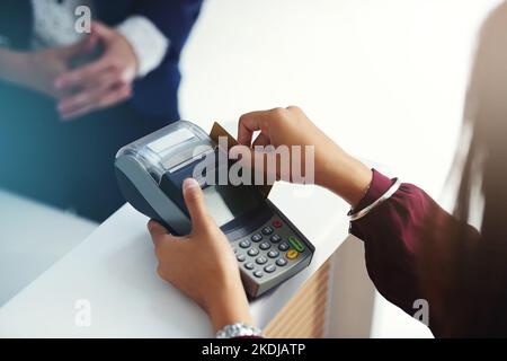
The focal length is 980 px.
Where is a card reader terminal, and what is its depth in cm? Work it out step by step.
Position in the image: (223, 202)
Edge pixels: (131, 143), (300, 270)
Span in the image = √((300 - 131)² + (270 - 143)²) = 211 px
Real span ≈ 17.5 cm
Depth = focal length · real span / span in the image = 980 · 17.5 / 211 = 81.3 cm
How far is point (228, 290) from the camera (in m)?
0.763
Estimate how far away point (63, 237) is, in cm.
118.4
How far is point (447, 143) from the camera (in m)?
0.890
